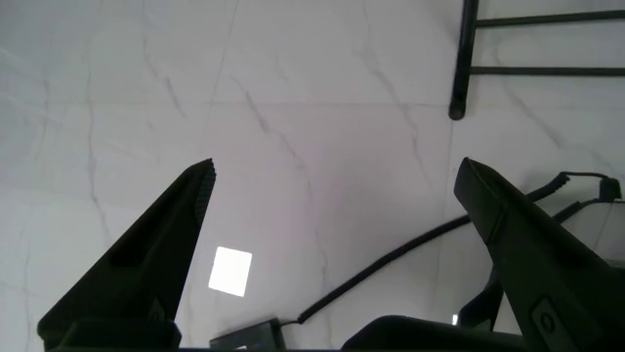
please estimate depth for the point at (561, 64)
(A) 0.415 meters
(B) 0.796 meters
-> B
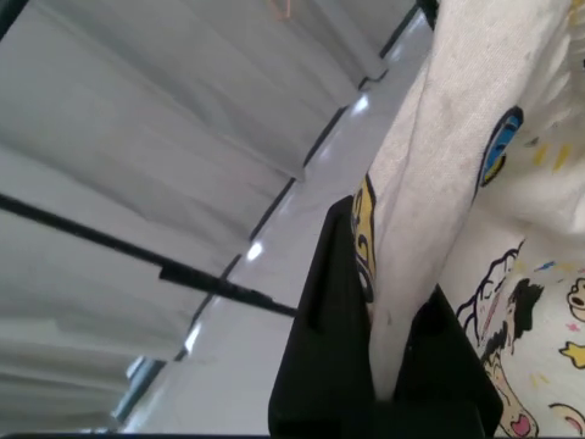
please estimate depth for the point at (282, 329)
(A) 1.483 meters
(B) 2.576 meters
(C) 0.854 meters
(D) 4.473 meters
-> A
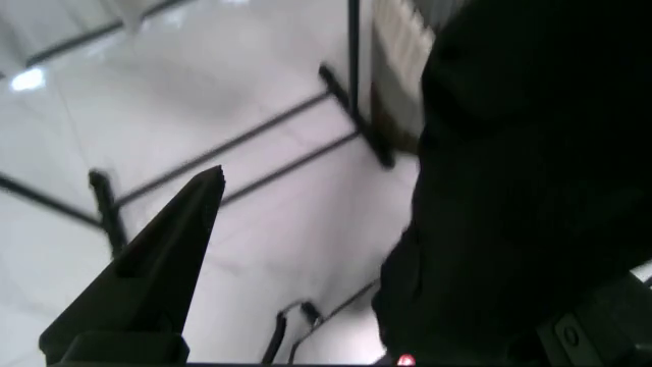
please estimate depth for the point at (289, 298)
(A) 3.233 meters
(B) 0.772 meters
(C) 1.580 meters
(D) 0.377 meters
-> B
